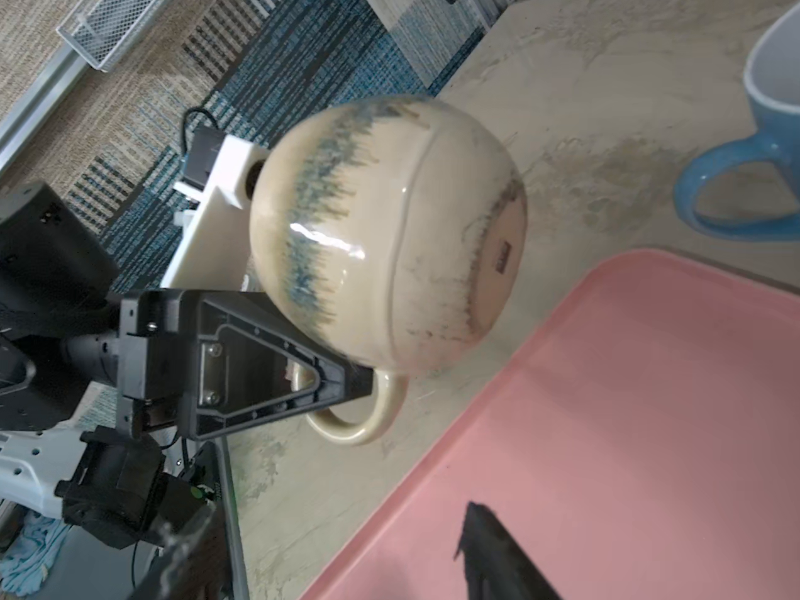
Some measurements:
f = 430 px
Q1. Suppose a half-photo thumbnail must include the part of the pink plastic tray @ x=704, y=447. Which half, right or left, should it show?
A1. right

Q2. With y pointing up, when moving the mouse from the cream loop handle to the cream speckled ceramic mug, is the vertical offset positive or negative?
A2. positive

